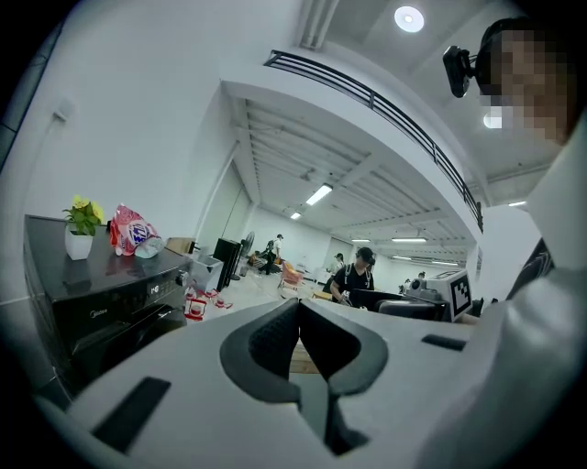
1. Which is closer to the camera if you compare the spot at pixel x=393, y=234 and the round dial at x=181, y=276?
round dial at x=181, y=276
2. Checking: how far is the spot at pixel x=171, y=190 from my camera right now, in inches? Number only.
41.6
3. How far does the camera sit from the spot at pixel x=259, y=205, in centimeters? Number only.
531.1
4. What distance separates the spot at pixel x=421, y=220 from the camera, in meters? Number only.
2.438
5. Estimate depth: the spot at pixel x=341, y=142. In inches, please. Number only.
66.2
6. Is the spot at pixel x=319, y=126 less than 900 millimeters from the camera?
no
